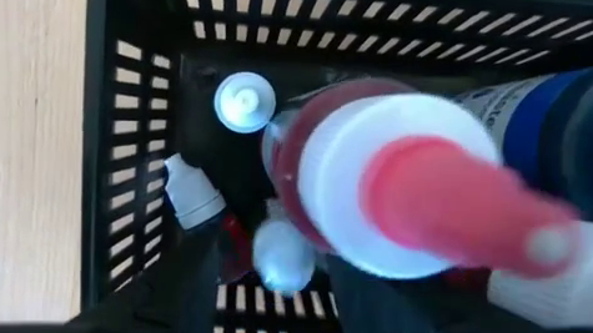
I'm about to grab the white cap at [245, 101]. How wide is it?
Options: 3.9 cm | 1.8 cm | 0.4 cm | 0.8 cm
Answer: 1.8 cm
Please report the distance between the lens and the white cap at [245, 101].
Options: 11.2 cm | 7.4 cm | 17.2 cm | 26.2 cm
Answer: 11.2 cm
